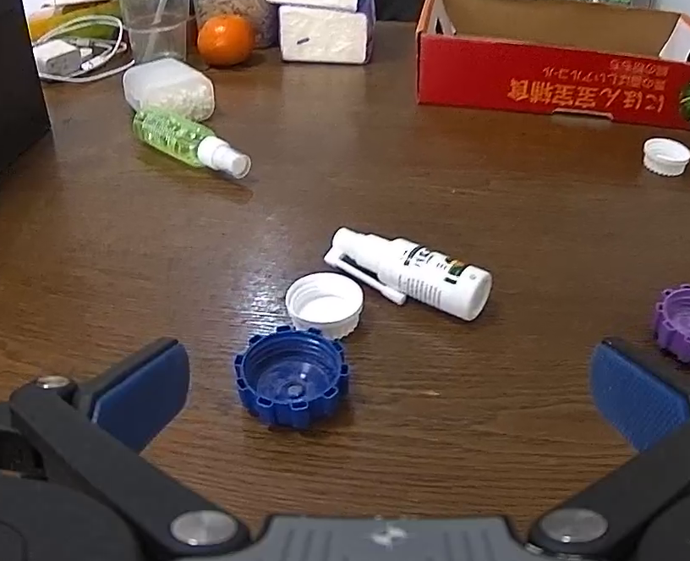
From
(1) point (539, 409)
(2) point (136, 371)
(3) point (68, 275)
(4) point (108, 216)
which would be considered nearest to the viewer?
(2) point (136, 371)

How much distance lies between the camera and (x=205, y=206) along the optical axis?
1.461 ft

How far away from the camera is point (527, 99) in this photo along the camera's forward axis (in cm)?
55.6

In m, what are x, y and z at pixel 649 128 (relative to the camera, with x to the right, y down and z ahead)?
(0.291, -0.140, 0.542)

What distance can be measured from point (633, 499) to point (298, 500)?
0.698ft

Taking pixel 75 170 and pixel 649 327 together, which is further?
pixel 75 170

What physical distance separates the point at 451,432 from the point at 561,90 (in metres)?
0.385

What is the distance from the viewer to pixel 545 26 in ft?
2.327

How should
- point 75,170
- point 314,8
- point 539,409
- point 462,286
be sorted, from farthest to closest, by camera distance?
point 314,8 → point 75,170 → point 462,286 → point 539,409

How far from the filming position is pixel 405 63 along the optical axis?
671mm

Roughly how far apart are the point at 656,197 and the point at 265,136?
1.075 ft

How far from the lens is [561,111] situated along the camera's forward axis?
557mm

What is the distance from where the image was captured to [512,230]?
414 mm

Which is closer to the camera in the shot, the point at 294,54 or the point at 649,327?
the point at 649,327

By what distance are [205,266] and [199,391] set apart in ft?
0.336

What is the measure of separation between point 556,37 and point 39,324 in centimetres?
66.6

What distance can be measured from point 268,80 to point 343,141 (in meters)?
0.164

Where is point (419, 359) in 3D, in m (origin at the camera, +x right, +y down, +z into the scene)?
(0.038, 0.041, 0.325)

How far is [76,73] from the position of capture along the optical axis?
26.01 inches

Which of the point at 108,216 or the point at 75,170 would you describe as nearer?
the point at 108,216

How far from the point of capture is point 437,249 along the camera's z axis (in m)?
0.402

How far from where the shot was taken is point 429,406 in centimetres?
30.1

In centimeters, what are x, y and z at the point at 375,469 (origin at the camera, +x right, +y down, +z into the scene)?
(1.2, 8.4, 27.4)
